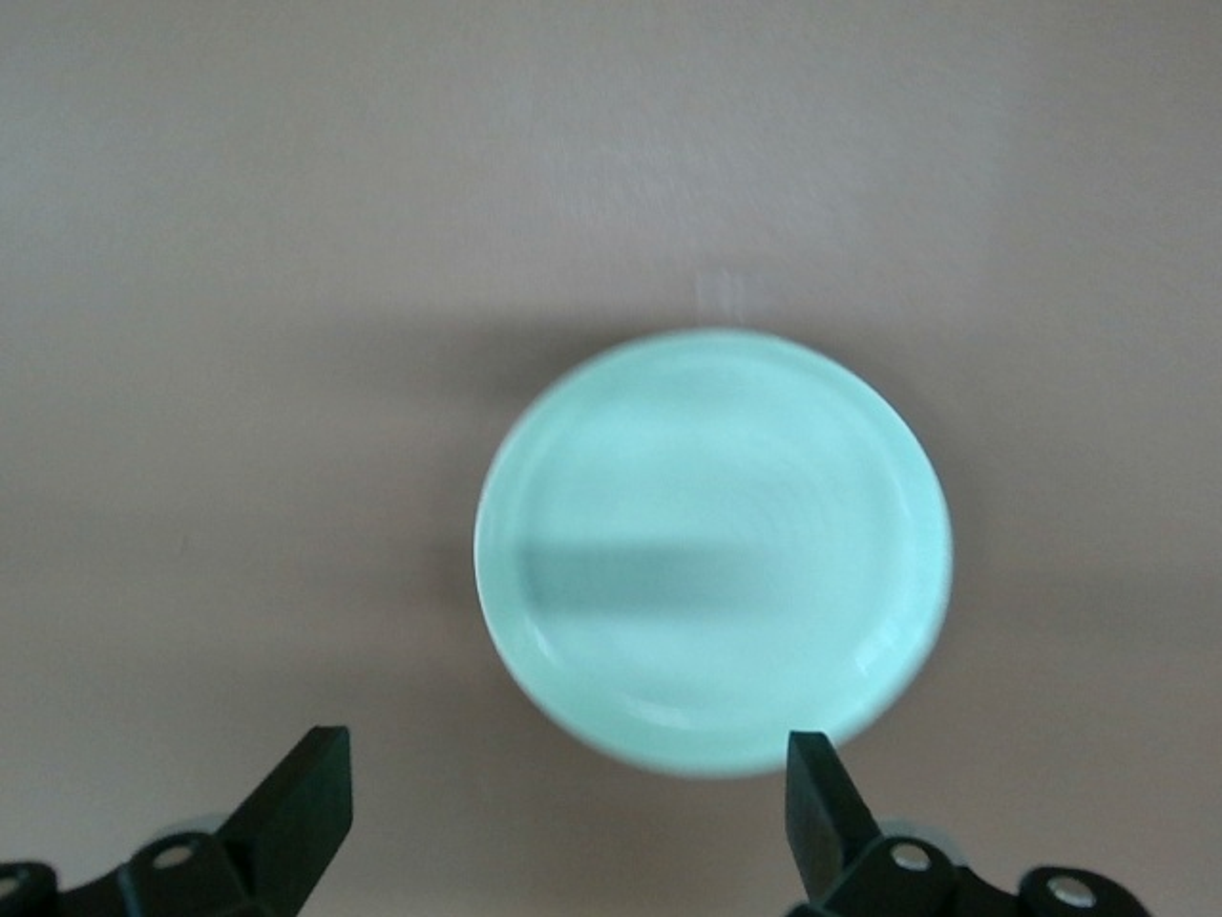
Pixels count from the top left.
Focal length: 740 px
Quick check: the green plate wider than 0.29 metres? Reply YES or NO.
NO
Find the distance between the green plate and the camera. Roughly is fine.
0.31 metres
